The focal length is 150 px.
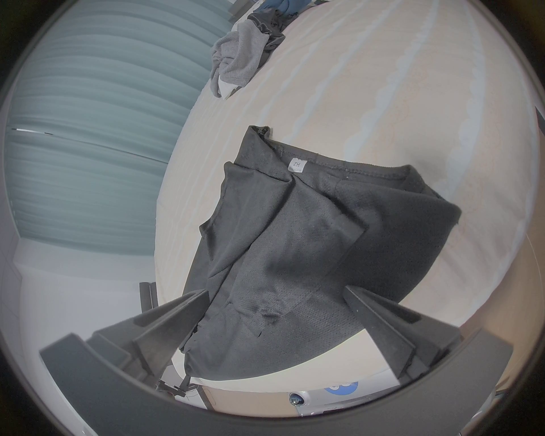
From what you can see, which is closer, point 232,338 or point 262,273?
point 262,273

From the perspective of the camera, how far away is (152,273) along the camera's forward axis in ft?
5.85

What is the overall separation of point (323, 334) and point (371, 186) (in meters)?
0.11

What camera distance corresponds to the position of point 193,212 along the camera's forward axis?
32.6cm

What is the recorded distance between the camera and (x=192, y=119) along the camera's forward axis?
66.6cm

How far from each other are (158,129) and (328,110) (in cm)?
158.5

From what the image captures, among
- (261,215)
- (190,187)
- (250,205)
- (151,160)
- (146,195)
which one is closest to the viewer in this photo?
(261,215)

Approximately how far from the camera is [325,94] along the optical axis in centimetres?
12.9

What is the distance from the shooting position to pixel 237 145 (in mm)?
231

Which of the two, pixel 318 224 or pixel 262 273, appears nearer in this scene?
pixel 318 224

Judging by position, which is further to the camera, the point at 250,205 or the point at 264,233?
the point at 250,205

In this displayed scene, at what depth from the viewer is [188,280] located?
0.28 m

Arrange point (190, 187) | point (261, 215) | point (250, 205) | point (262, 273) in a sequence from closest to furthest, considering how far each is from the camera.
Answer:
1. point (262, 273)
2. point (261, 215)
3. point (250, 205)
4. point (190, 187)

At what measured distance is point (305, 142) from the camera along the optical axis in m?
0.14

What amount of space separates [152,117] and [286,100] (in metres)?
1.51

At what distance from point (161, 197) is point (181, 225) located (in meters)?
0.85

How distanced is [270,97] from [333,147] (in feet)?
0.52

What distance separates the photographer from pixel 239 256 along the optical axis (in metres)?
0.17

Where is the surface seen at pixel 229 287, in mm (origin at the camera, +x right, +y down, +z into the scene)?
(-56, 92, 180)

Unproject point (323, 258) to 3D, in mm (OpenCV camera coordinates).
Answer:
(37, 29, 98)

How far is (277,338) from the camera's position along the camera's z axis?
108mm

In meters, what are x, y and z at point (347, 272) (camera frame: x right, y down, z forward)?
(0.051, 0.036, 0.088)
